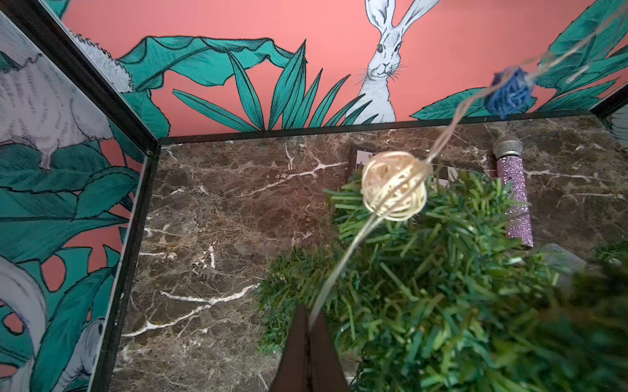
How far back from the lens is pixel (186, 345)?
~34.1 centimetres

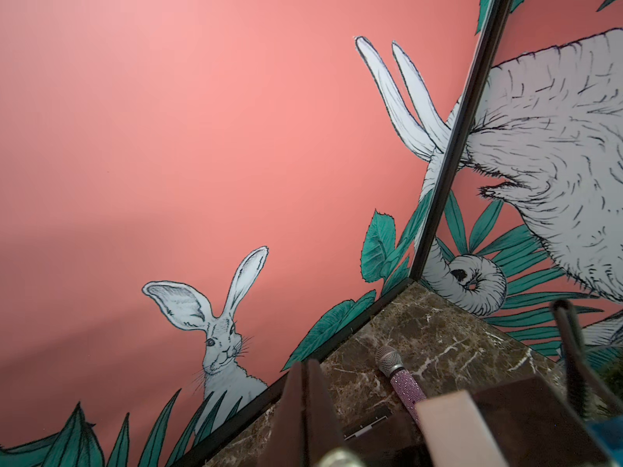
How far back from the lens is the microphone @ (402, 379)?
~49.9 centimetres

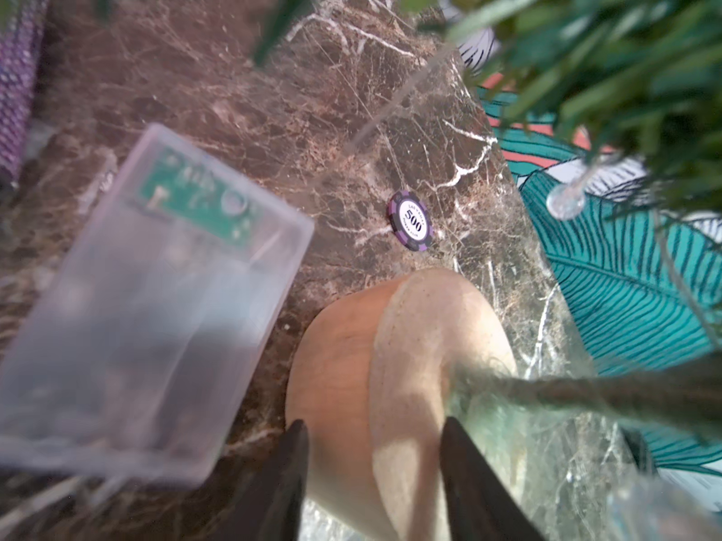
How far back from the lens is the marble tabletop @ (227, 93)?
~14.0 centimetres

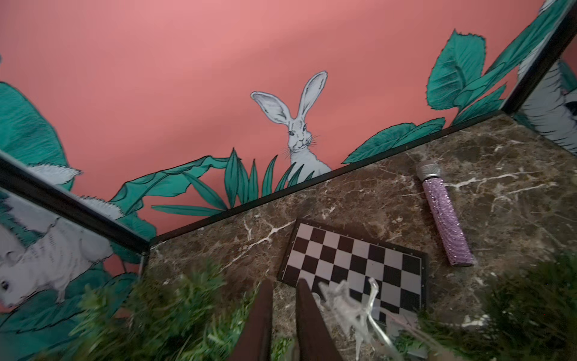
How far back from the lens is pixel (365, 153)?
~62.8 centimetres

